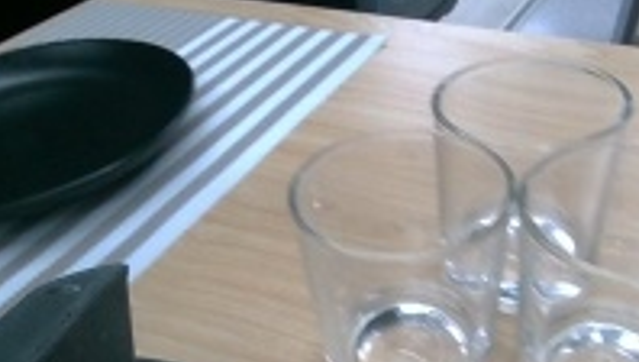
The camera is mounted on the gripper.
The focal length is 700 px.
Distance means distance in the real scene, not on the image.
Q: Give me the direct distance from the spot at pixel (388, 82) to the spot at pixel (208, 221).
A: around 17.5 centimeters
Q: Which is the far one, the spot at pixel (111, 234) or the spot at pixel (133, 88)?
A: the spot at pixel (133, 88)
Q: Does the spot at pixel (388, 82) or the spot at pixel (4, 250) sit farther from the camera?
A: the spot at pixel (388, 82)
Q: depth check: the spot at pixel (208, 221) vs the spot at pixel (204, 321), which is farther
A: the spot at pixel (208, 221)
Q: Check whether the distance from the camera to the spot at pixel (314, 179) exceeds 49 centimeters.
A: no
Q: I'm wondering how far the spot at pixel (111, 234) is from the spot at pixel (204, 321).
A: around 9.0 centimeters
